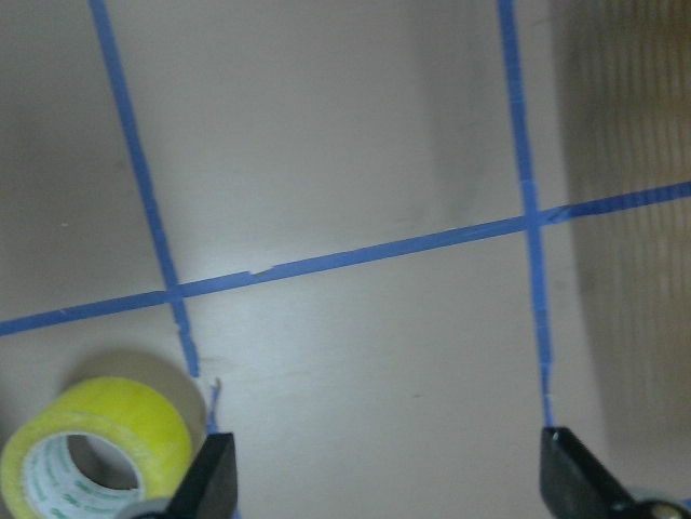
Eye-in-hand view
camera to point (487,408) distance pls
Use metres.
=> Around 0.358 m.
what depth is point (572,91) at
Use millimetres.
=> Point (572,91) sits about 309 mm away.
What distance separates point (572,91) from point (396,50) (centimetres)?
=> ~11.2 cm
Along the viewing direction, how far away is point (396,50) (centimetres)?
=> It's about 30.5 cm away.
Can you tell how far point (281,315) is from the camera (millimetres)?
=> It's roughly 345 mm from the lens.
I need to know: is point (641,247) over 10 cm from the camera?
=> yes
